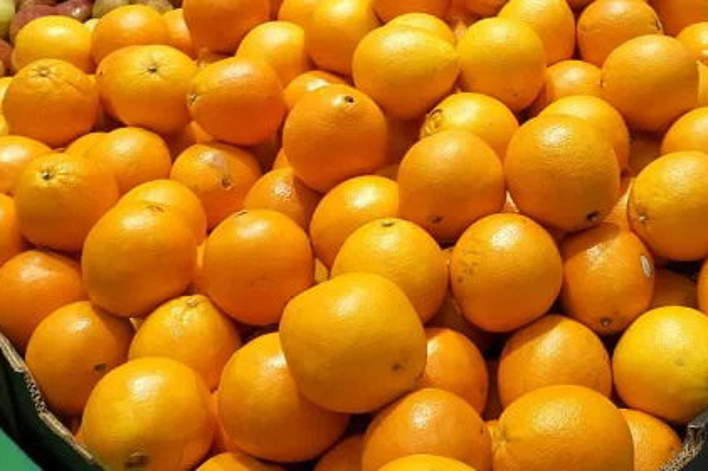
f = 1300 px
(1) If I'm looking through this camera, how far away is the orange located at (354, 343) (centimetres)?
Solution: 82.5 cm
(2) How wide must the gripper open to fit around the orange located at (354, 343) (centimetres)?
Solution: 9.1 cm
